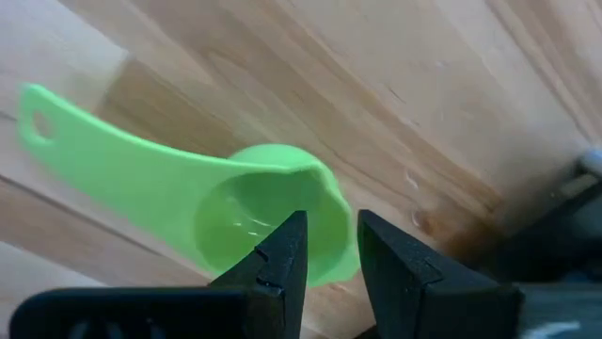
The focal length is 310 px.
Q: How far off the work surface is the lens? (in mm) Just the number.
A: 126
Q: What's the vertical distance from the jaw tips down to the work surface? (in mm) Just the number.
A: 42
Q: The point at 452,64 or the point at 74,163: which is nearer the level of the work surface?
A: point at 452,64
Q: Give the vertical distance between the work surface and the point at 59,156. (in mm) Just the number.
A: 28
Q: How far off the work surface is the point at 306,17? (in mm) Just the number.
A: 0
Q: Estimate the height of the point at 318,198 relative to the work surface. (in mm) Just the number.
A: 29
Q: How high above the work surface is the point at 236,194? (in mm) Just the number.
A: 23
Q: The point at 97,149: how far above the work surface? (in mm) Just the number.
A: 31
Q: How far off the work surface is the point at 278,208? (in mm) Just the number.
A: 25
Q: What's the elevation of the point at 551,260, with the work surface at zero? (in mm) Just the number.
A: 24
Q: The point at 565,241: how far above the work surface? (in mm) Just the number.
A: 23
